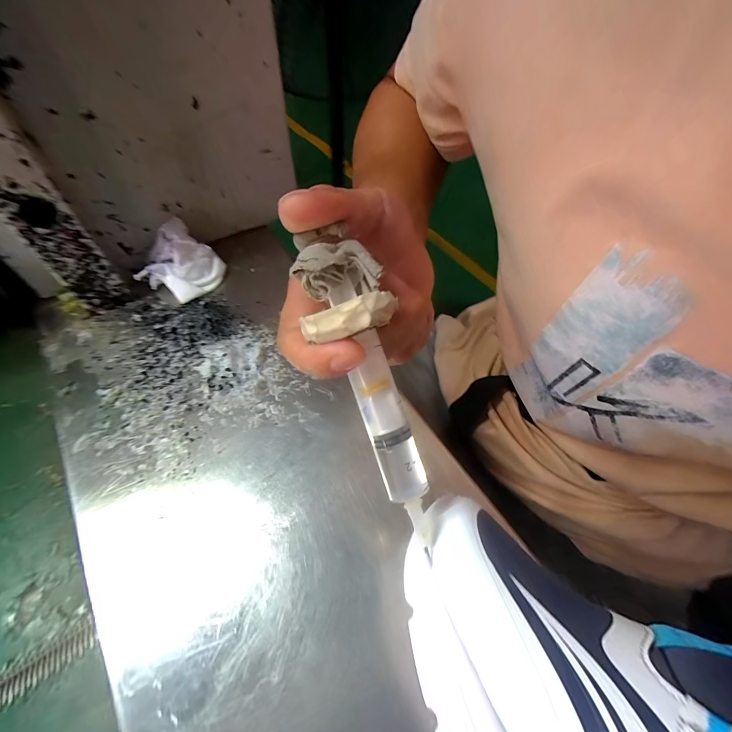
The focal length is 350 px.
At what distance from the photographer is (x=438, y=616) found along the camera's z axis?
13.0cm

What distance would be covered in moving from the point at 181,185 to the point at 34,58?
11.2cm

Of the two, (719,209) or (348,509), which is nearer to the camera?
(719,209)

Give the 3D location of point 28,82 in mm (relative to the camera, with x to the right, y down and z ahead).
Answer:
(-220, -185, 228)

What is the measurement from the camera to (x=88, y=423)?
0.263 metres

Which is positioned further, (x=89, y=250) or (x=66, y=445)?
(x=89, y=250)

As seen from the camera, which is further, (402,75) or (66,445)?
(402,75)

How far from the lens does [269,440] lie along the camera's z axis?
0.851 feet

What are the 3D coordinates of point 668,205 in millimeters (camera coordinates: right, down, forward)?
(131, -69, 151)

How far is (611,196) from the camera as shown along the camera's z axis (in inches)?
6.22

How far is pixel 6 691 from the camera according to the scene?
0.202 metres

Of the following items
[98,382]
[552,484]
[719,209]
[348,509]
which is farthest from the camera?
[552,484]

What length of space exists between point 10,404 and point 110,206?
18.8 centimetres

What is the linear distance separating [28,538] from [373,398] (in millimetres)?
285

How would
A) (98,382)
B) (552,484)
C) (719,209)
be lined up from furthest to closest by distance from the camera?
1. (552,484)
2. (98,382)
3. (719,209)

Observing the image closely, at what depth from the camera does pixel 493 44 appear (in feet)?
0.589

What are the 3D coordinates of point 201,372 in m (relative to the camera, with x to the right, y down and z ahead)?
(-0.137, 0.005, 0.291)

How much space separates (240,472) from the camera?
245 millimetres

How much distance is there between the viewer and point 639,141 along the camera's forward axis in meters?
0.145

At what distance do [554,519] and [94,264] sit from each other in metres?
0.469

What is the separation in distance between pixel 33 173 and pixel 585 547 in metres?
0.530

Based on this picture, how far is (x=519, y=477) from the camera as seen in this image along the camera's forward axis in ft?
1.121

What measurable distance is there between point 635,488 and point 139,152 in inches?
18.83
